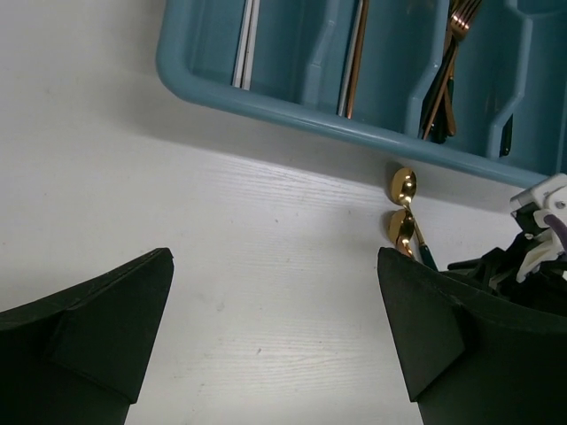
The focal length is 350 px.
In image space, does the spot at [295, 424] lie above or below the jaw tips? below
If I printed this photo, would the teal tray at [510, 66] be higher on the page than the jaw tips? yes
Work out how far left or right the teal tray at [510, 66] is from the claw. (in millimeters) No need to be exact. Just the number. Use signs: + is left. -266
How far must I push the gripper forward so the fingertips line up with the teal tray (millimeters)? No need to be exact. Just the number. 301
